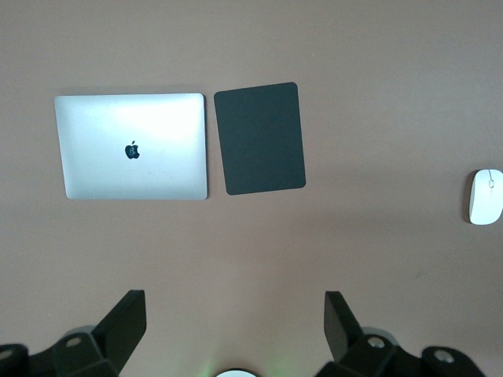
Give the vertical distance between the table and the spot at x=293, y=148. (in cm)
0.0

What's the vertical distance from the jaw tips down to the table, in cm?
47.1

